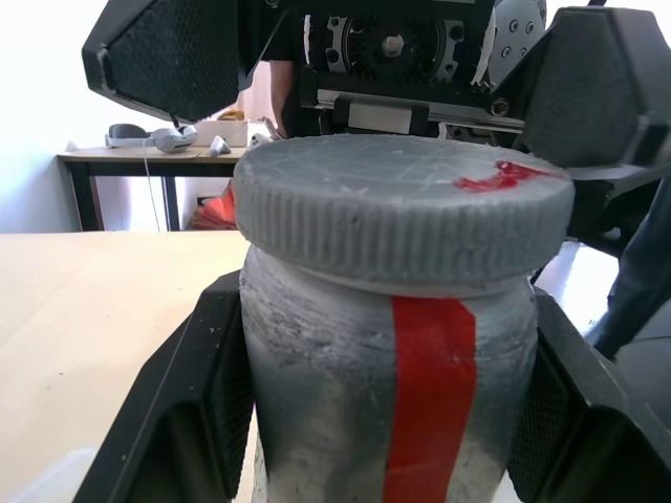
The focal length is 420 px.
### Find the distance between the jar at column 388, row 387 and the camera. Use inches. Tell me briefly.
From the lens, the jar at column 388, row 387 is about 2.2 inches away.

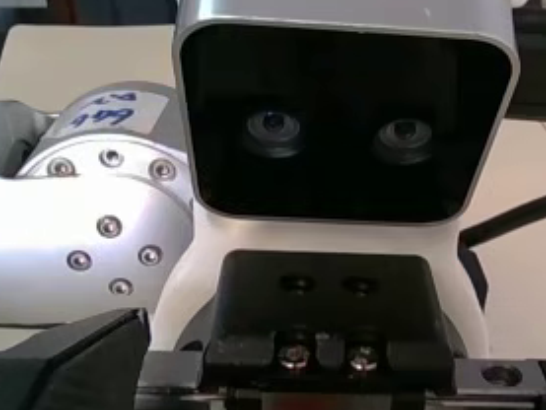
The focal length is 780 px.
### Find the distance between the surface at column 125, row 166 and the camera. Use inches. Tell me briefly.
From the lens, the surface at column 125, row 166 is about 7.1 inches away.

